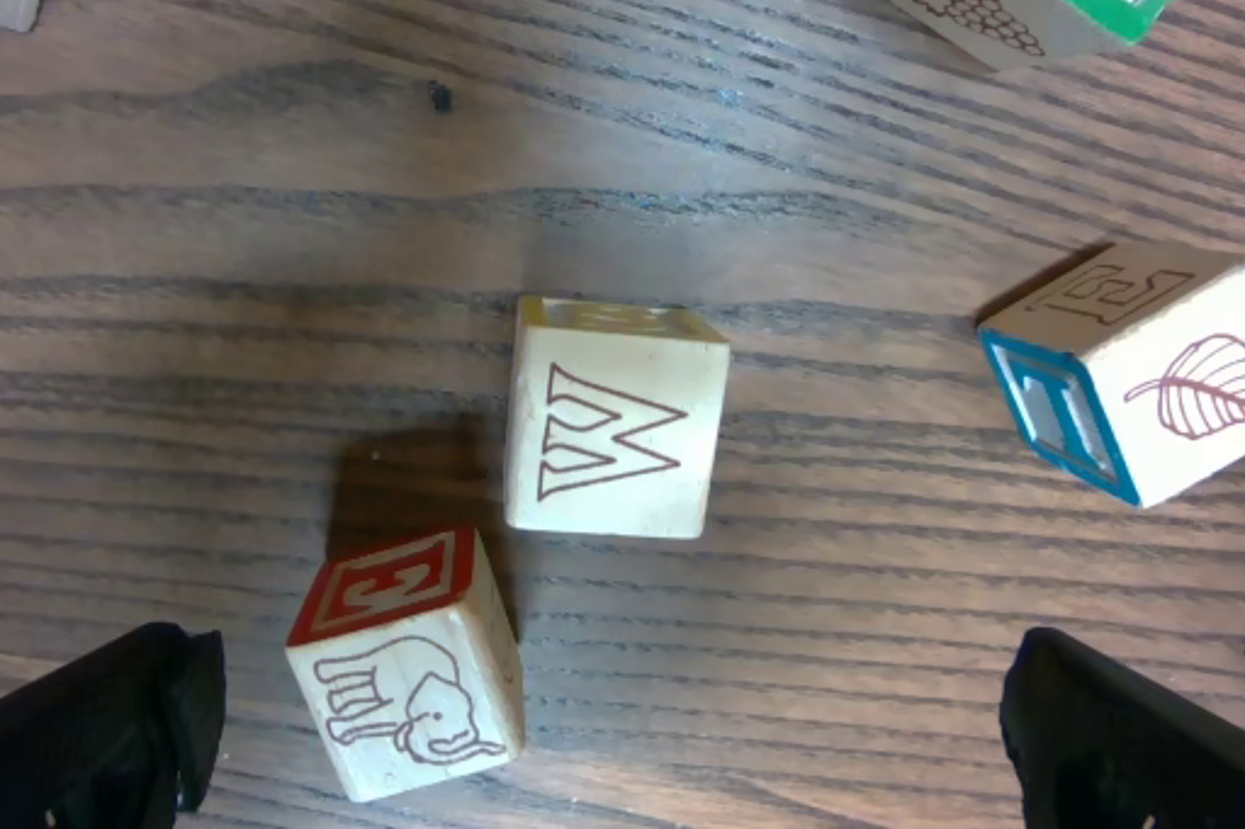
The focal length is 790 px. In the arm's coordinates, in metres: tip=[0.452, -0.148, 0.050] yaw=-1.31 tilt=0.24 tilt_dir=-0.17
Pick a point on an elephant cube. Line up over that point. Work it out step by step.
Elephant cube: pixel (407, 664)
Spot straight below the gripper: (549, 505)
Offset right in the picture ≈ -0.023 m
Offset up in the picture ≈ -0.013 m
Picture right, in the arm's axes = (cos(yaw), sin(yaw)) = (cos(-1.31), sin(-1.31)) = (0.258, -0.966)
Picture up, in the arm's axes = (-sin(yaw), cos(yaw)) = (0.966, 0.258)
Move = offset right × picture right + offset up × picture up = -0.023 × (0.258, -0.966) + (-0.013) × (0.966, 0.258) = (-0.018, 0.019) m
Target = tip + move = (0.452, -0.148) + (-0.018, 0.019) = (0.434, -0.129) m
Length of the move = √((-0.018)² + 0.019²) = 0.026 m
Already lined up (within 0.02 m)? 0.026 ≥ 0.02, so no
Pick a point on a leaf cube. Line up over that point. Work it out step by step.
Leaf cube: pixel (1141, 373)
Spot straight below the gripper: (549, 505)
Offset right in the picture ≈ 0.087 m
Offset up in the picture ≈ 0.032 m
Picture right, in the arm's axes = (cos(yaw), sin(yaw)) = (cos(-1.31), sin(-1.31)) = (0.258, -0.966)
Picture up, in the arm's axes = (-sin(yaw), cos(yaw)) = (0.966, 0.258)
Move = offset right × picture right + offset up × picture up = 0.087 × (0.258, -0.966) + 0.032 × (0.966, 0.258) = (0.053, -0.076) m
Target = tip + move = (0.452, -0.148) + (0.053, -0.076) = (0.505, -0.224) m
Length of the move = √(0.053² + (-0.076)²) = 0.093 m
Already lined up (within 0.02 m)? 0.093 ≥ 0.02, so no
